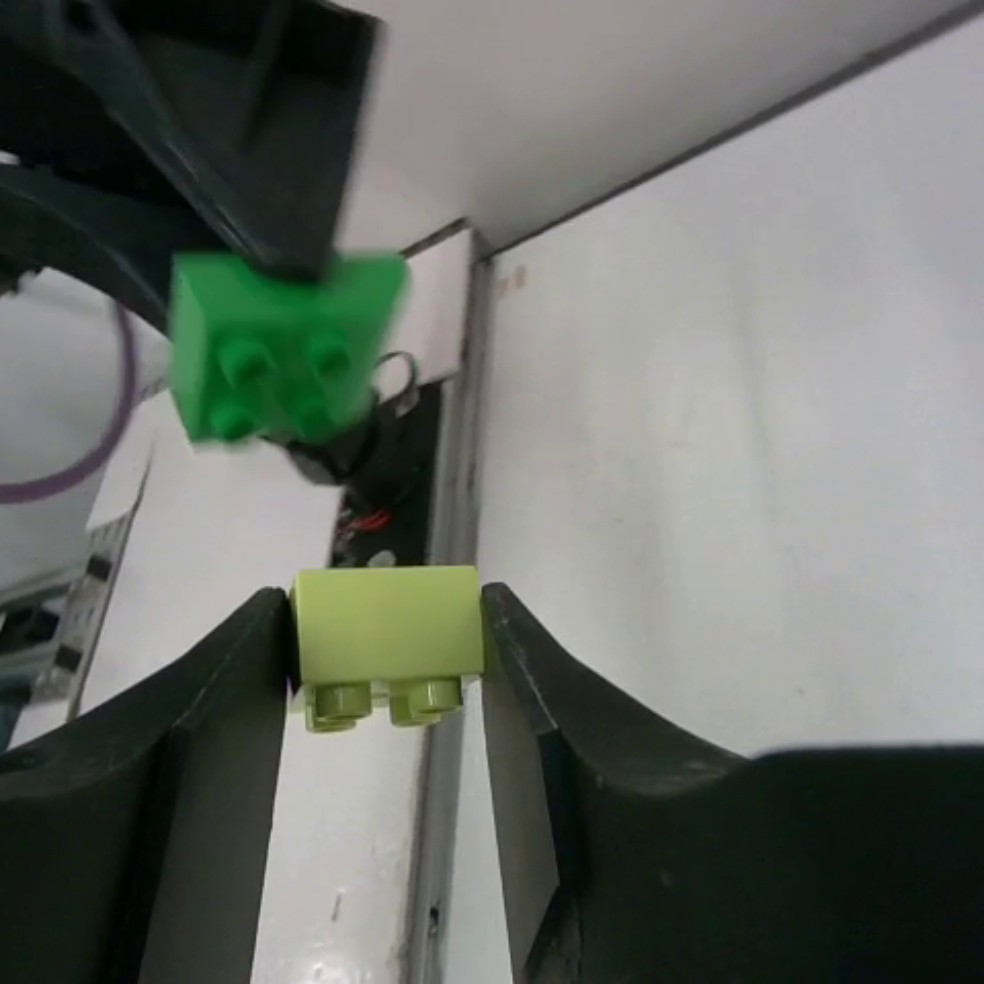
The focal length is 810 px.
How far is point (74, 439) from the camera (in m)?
1.18
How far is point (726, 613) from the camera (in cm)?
46.6
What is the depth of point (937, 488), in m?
0.42
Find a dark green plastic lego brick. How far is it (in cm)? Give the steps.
Pixel: (273, 357)
Edges: (173, 348), (382, 348)
Apparent span = 382 - 173 = 209 px
Real span ~ 4.1 cm
Depth = focal length * real span / apparent span = 810 * 4.1 / 209 = 15.9 cm
